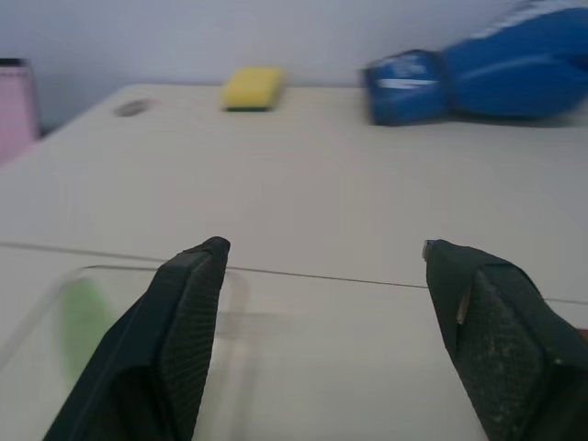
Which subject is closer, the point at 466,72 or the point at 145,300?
the point at 145,300

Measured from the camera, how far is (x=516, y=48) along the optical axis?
39.4cm

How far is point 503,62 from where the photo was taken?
395 mm

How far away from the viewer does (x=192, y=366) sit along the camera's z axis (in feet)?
0.232

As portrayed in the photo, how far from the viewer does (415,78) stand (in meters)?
0.427

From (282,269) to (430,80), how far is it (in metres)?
0.309

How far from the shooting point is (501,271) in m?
0.071

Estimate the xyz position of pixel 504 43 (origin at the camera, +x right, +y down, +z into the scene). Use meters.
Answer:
(0.237, -0.202, 0.402)

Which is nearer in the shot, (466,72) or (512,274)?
(512,274)

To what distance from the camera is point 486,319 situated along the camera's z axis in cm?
6.9

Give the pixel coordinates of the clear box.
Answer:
(139, 286)

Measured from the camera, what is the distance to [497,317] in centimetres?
6.5

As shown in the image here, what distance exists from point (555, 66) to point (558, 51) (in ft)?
0.049

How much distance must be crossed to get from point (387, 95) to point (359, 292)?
28.9cm

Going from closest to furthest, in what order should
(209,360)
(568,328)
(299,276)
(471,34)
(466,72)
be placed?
(568,328) → (209,360) → (299,276) → (466,72) → (471,34)

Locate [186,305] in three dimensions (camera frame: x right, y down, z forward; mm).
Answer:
(-20, 16, 68)

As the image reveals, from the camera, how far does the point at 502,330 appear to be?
0.064 metres

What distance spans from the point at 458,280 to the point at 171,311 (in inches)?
2.33
